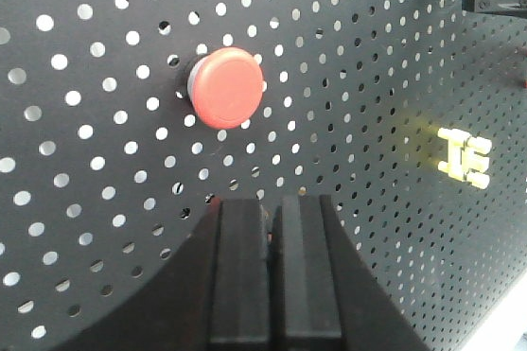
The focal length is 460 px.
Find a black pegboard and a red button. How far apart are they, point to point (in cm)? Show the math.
Black pegboard: at (376, 61), depth ≈ 32.3 cm
Red button: at (226, 78), depth ≈ 21.6 cm
Offset across the image ≈ 9.6 cm
Depth offset = 32.3 − 21.6 = 10.7 cm
Distance = √(offset across the image² + depth offset²) = √(9.6² + 10.7²) = 14.4 cm
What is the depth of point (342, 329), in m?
0.069
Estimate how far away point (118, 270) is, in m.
0.229
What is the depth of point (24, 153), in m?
0.190
